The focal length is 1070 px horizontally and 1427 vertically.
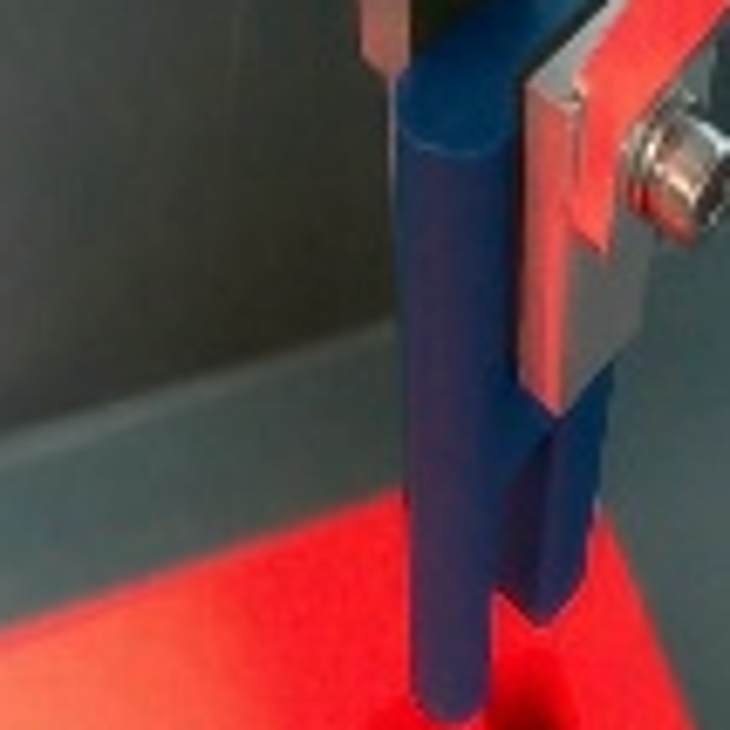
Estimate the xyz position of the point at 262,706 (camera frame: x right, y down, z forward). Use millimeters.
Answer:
(-21, 53, 217)

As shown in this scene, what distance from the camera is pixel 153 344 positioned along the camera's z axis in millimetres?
316

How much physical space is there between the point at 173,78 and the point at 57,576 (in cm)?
10.5

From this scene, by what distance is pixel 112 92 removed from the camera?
28.7cm

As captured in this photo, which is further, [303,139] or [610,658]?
[303,139]

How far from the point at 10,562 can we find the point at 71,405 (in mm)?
39

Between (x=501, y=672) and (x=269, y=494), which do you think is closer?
(x=501, y=672)

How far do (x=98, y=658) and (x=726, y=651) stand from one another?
15.9cm

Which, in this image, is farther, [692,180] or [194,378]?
[194,378]

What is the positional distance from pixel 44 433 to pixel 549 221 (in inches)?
8.79

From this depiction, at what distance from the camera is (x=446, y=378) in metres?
0.141

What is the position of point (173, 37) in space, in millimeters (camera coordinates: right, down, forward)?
(-48, -62, 285)

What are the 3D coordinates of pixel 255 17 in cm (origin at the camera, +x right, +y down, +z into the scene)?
(-2.8, -6.7, 28.8)

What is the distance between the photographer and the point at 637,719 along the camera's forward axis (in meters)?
0.211

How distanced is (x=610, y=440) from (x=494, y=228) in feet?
0.631

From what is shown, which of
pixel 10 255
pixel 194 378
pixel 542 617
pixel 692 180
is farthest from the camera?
pixel 194 378

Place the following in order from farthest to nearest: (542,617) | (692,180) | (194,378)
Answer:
(194,378)
(542,617)
(692,180)

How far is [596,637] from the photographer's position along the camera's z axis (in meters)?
0.221

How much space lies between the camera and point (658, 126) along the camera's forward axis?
11.1 cm

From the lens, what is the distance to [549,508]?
184 mm

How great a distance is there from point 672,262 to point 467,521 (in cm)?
20.5

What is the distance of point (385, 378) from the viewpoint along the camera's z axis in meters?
0.324

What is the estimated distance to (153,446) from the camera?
314mm
